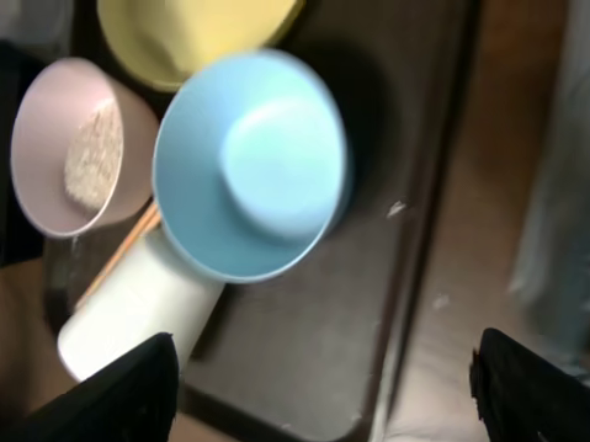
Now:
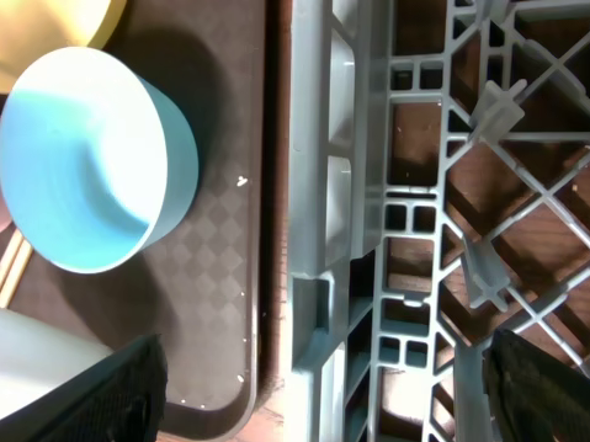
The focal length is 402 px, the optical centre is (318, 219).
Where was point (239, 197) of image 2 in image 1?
[389, 229]
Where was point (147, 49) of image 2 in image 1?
[314, 59]
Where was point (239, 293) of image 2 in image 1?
[373, 328]
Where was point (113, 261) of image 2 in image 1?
[259, 275]
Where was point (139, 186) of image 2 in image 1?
[280, 197]
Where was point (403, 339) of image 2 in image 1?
hidden
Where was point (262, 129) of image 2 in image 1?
[433, 160]
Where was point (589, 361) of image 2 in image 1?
out of view
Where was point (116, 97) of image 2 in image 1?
[277, 104]
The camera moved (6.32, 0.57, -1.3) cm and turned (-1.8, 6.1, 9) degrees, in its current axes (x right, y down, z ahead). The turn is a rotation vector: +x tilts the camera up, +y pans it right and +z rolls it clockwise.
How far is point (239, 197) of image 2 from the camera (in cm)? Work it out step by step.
Same point in image 1: (389, 229)
Lens distortion: small
Without the rotation = (389, 229) rotated by (1.8, -6.1, -9) degrees = (345, 209)
Shift in x = 345 - 239 = 106 px
Pixels from centre = 345 - 318 = 27 px
Depth = (focal length · move right - pixels from centre · move ahead) / shift = (402 · 6.32 - 27 · (-1.3)) / 106 = (2540.64 - (-35.1)) / 106 = 2575.74 / 106 = 24.3 cm
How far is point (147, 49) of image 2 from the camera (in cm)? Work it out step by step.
Same point in image 1: (314, 59)
Lens distortion: small
Without the rotation = (314, 59) rotated by (1.8, -6.1, -9) degrees = (244, 49)
Shift in x = 244 - 147 = 97 px
Pixels from centre = 244 - 318 = -74 px
Depth = (focal length · move right - pixels from centre · move ahead) / shift = (402 · 6.32 - (-74) · (-1.3)) / 97 = (2540.64 - 96.2) / 97 = 2444.44 / 97 = 25.2 cm
